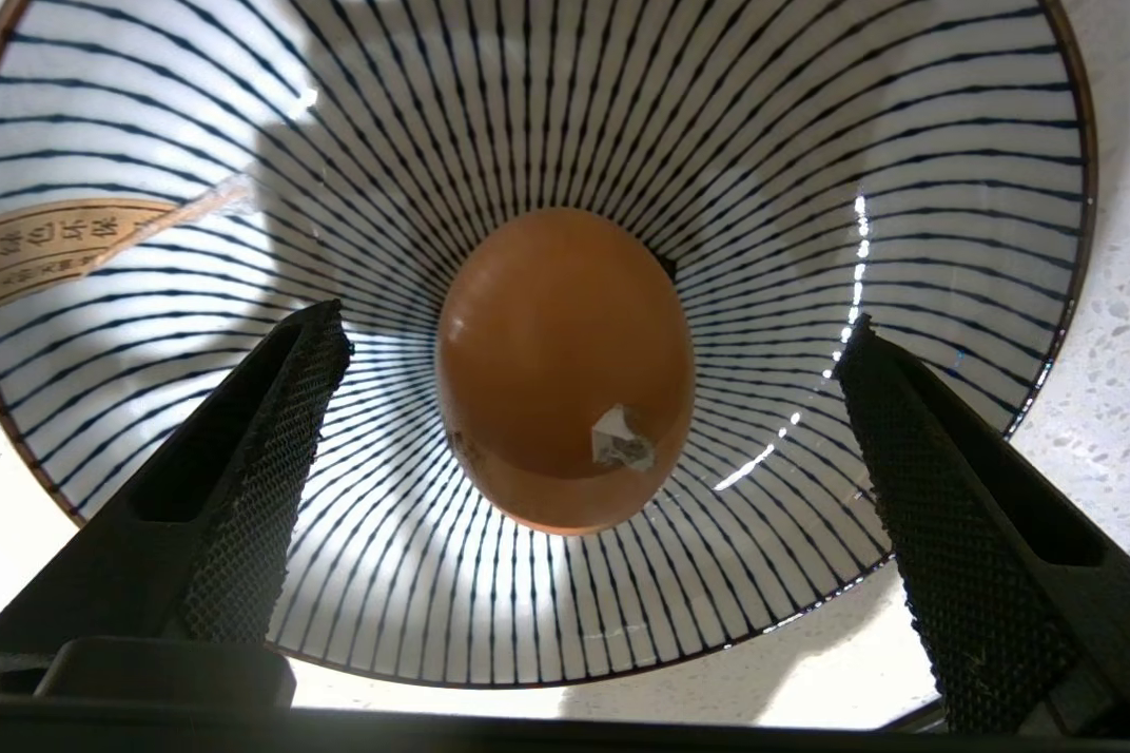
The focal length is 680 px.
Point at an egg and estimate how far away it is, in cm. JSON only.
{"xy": [564, 367], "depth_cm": 9.7}
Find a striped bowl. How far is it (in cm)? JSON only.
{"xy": [959, 151], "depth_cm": 11.4}
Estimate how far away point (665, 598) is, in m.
0.176
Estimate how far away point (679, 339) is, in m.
0.105
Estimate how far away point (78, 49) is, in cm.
8.9
